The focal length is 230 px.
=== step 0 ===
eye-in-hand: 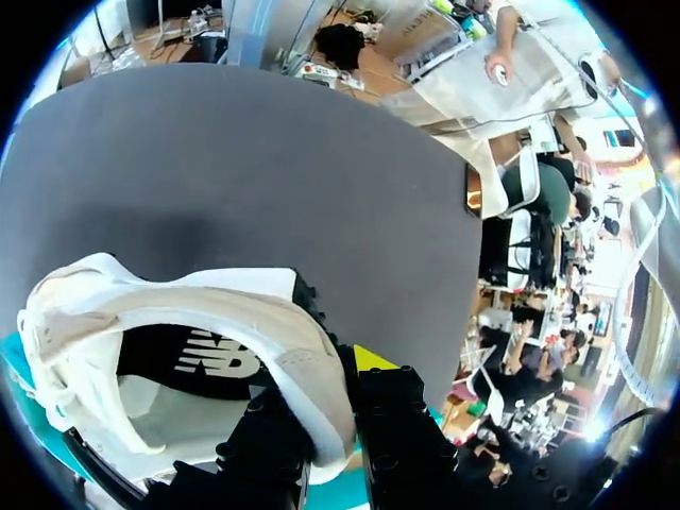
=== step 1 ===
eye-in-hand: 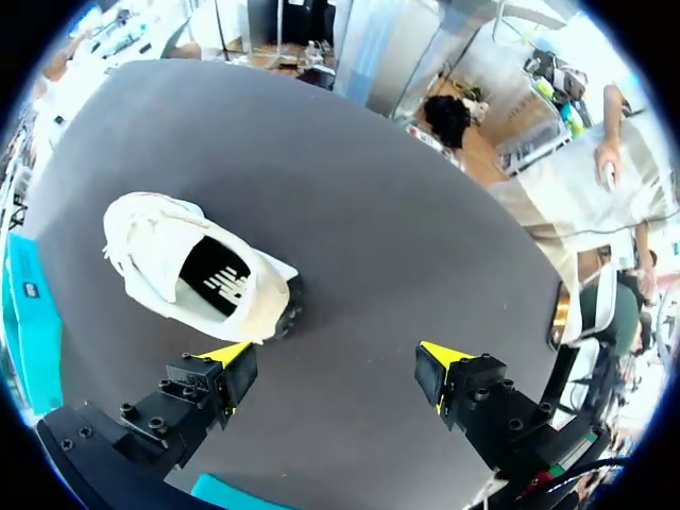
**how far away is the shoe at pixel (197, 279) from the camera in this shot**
0.199 m

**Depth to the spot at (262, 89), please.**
0.289 m

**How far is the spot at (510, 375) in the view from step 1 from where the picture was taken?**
0.280 m

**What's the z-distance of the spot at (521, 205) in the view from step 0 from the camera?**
1.054 m

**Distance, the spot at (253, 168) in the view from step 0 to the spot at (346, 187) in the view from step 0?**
0.168 m

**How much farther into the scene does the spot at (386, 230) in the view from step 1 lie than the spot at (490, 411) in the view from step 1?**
0.238 m

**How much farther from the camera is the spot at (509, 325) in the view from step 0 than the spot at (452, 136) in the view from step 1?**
0.382 m

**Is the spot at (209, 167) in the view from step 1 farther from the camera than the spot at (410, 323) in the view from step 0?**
Nope

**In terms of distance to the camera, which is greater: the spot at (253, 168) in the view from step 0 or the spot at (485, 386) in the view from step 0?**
The spot at (485, 386) in the view from step 0

